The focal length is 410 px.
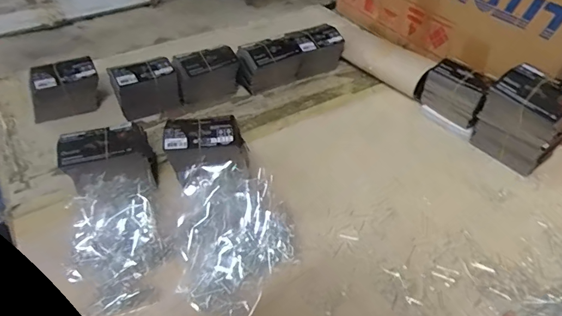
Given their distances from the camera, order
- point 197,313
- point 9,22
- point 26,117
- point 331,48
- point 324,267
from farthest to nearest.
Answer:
point 9,22, point 331,48, point 26,117, point 324,267, point 197,313

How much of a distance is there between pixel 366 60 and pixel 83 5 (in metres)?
0.71

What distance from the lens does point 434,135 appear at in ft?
2.24

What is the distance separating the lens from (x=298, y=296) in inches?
18.56

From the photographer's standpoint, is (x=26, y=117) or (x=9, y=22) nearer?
(x=26, y=117)

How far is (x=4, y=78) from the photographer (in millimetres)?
774

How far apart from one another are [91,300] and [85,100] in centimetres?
37.5

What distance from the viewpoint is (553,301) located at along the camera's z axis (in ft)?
1.54

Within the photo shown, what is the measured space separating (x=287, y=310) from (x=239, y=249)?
91 millimetres

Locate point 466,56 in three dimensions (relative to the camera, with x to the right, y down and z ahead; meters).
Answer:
(0.354, -0.193, 0.781)

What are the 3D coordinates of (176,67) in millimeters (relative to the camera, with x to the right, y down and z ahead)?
(-181, -156, 705)

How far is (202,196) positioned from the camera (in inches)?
21.23

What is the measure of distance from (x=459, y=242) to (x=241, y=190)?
0.29m

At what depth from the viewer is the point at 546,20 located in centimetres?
63.4

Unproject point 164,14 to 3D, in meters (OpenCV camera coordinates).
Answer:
(-0.295, -0.363, 1.038)

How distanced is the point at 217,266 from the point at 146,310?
0.09 meters

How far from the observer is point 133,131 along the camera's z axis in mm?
564

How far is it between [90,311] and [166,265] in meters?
0.09

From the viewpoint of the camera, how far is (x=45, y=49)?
2.908ft

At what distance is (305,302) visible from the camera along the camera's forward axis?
1.530 feet

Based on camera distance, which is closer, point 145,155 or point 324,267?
point 324,267

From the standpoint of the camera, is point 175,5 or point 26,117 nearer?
point 26,117

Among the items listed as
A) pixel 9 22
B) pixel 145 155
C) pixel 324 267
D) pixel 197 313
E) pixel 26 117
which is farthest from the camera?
pixel 9 22
